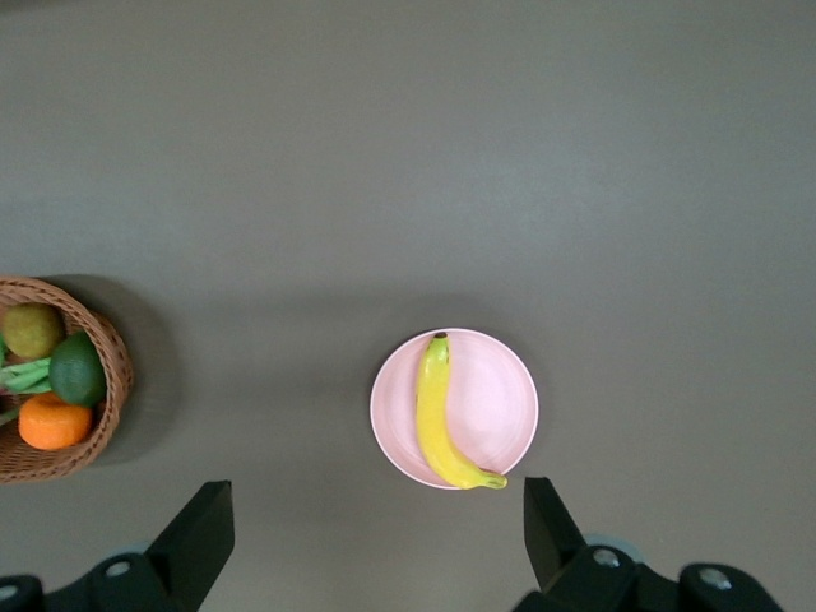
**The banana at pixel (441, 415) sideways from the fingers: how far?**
Right 5 centimetres

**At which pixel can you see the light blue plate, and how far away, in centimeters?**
No light blue plate in this image

